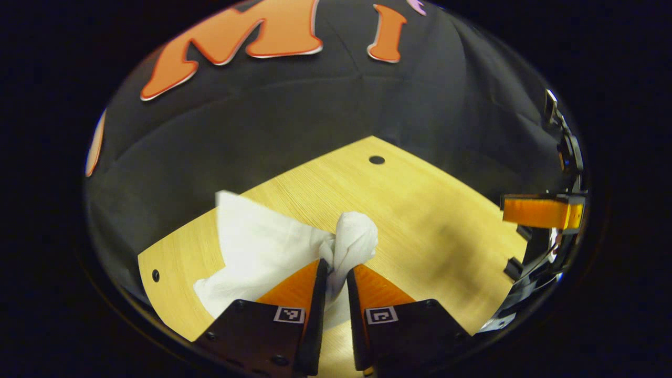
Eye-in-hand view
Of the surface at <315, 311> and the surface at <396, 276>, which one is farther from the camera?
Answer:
the surface at <396, 276>
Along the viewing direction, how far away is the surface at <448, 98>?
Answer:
41.0 cm
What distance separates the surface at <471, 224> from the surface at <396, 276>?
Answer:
28.7 cm
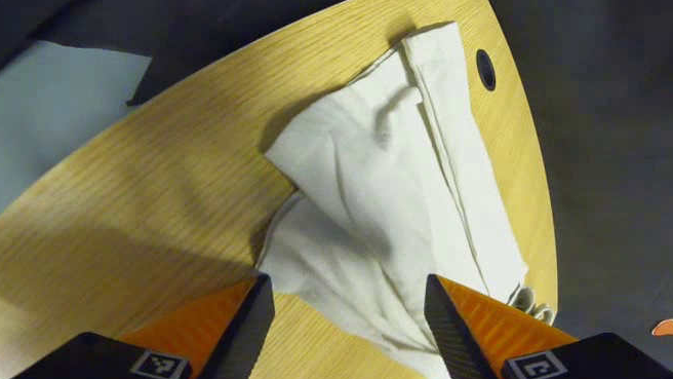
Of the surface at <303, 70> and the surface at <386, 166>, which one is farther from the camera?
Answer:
the surface at <386, 166>
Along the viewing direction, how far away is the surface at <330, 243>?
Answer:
16.8 cm
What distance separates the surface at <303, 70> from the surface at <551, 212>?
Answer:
67.4 cm
